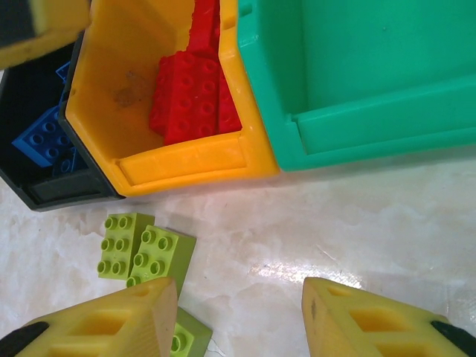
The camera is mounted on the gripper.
Looking at this photo, which direction (right or left) should the gripper shift to line up with the orange-yellow container located at 131,33?
left
Should the gripper move up or down in the image if it needs to get closer to the black container located at 32,87?
up
To reach the black container located at 32,87, which way would the red lego located at 228,119 need to slide across the image, right or left?
left
Tell me if the black container located at 32,87 is up or down from the orange-yellow container located at 131,33 in this photo.
down
